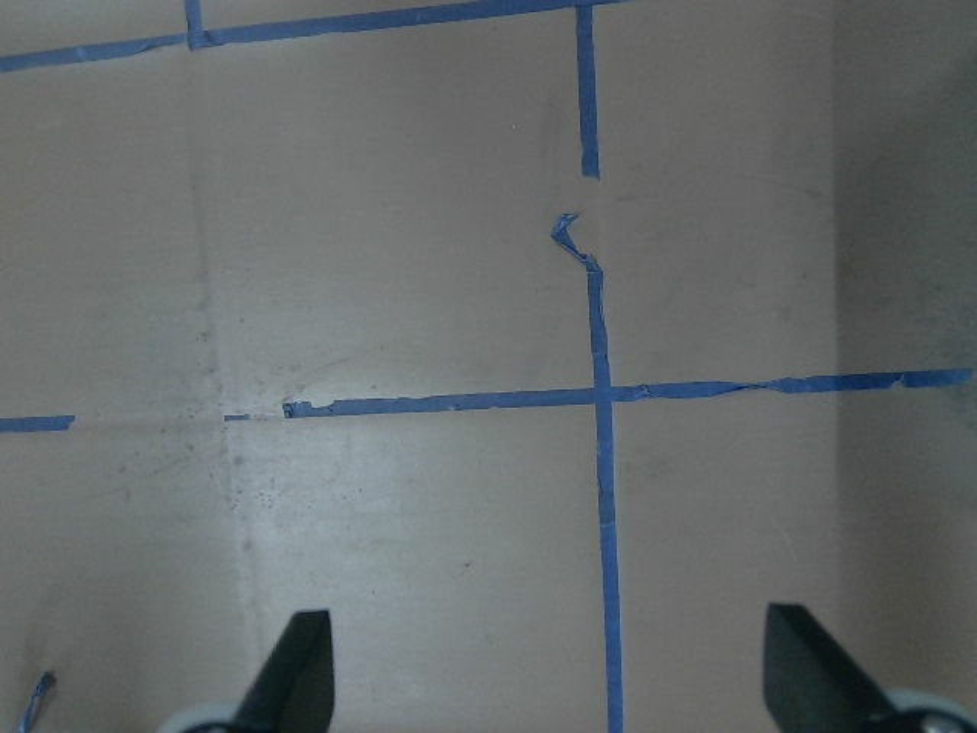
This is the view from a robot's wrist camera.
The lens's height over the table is 44 cm.
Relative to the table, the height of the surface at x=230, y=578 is 0 cm.
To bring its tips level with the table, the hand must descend 29 cm.
